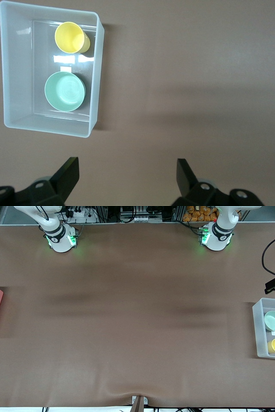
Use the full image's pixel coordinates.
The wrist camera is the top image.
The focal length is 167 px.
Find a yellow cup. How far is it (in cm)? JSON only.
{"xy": [71, 37], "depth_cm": 48.0}
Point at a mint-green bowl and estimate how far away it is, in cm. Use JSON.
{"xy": [65, 91], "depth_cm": 53.1}
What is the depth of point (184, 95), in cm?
52.3
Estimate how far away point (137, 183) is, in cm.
59.0
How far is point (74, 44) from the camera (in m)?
0.499
